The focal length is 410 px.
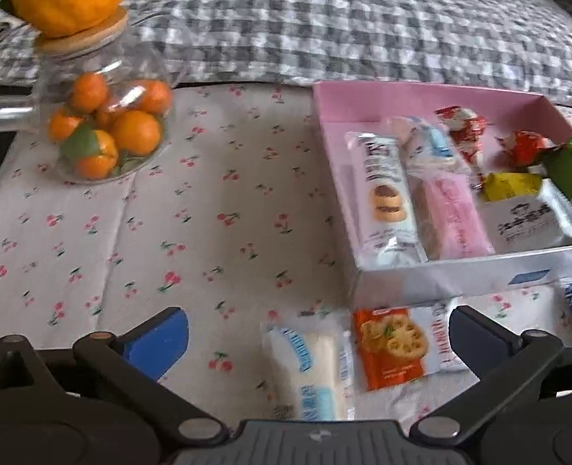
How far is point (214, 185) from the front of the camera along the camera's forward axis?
321 millimetres

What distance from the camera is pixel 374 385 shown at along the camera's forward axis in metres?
0.213

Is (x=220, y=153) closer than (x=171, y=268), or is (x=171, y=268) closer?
(x=171, y=268)

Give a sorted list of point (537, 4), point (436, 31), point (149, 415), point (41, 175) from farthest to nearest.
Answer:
point (537, 4)
point (436, 31)
point (41, 175)
point (149, 415)

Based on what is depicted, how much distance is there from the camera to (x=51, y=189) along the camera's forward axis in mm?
322

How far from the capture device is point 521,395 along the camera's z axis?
6.6 centimetres

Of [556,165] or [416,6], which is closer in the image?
[556,165]

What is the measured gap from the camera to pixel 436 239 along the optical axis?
0.247m

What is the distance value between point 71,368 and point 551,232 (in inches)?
10.90

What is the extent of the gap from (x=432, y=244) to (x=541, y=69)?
0.324 m

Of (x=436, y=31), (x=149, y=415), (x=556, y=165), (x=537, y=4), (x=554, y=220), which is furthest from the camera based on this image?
(x=537, y=4)

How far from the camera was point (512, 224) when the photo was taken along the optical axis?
253 mm

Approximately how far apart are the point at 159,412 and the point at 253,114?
1.120ft

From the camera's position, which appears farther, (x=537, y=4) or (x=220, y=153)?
(x=537, y=4)

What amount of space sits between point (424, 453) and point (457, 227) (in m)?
0.220

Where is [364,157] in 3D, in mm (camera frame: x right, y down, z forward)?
(58, -56, 294)

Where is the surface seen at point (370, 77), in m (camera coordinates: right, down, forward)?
(0.083, -0.154, 0.377)

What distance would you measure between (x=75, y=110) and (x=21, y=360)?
0.272 metres

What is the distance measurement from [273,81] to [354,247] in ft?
0.745

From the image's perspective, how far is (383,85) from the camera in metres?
0.337

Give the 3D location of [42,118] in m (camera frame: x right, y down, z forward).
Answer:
(-0.204, -0.091, 0.282)

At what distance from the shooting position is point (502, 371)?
0.073 metres

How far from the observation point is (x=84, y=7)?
229 mm
